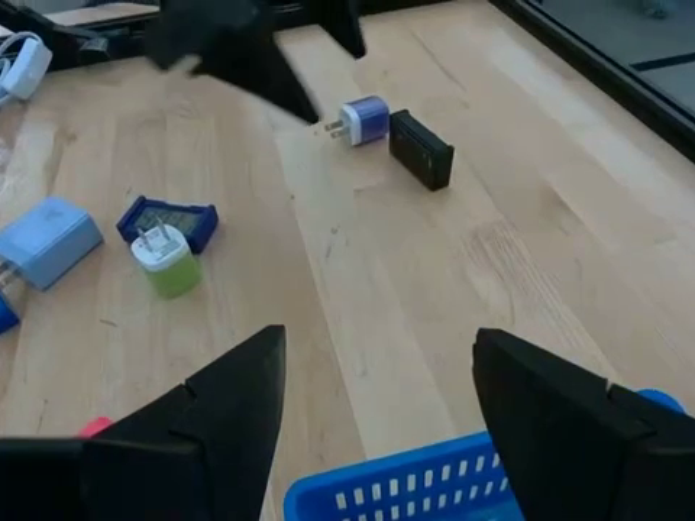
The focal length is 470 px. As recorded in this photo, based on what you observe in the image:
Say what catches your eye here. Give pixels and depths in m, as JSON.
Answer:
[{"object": "tray", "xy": [403, 485], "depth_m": 0.178}]

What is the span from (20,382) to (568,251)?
1.122 ft

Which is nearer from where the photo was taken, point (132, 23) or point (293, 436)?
point (293, 436)

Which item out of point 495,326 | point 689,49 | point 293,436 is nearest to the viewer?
point 293,436

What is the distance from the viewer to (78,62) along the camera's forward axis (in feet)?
1.691

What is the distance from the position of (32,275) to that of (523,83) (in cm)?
43.6

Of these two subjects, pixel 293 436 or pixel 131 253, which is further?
pixel 131 253

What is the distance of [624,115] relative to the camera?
0.402 meters

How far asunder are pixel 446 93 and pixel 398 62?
0.076 metres

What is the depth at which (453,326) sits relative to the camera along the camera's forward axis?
272mm

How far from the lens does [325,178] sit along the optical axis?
367 millimetres

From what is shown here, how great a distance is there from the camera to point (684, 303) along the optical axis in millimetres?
275

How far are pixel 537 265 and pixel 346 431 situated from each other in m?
0.160

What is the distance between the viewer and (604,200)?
33.4cm

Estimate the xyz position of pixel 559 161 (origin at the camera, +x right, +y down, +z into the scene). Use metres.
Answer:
(0.164, -0.077, 0.366)

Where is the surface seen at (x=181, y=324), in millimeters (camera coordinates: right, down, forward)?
(-101, 39, 281)

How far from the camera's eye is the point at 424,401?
0.243 metres

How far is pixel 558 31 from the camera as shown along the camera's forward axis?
48.2 centimetres
